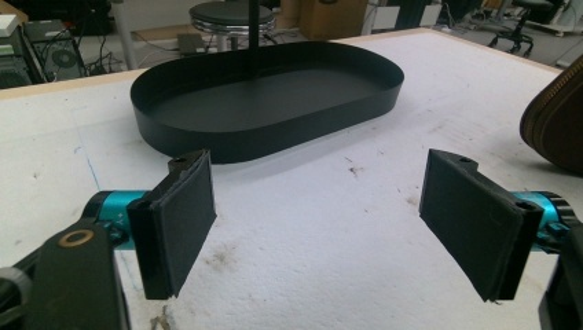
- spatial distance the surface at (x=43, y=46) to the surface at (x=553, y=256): 63.5in
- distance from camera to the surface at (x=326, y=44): 15.6in
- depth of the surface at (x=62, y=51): 48.2in
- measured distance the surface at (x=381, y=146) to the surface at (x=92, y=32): 100.1in
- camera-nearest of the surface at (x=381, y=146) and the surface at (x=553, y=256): The surface at (x=553, y=256)
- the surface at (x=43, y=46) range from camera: 46.5in
